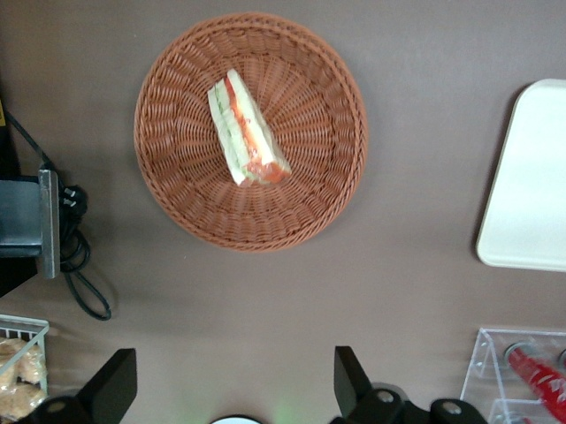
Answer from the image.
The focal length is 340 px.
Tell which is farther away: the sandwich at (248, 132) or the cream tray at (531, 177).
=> cream tray
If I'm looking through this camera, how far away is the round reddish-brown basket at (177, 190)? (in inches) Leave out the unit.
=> 18.7
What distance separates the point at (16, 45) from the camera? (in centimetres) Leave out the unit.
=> 45.2
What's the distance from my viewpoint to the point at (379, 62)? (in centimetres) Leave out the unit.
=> 44.6
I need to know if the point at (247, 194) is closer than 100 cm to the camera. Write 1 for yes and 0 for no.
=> 1
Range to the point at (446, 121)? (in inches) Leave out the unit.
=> 18.4
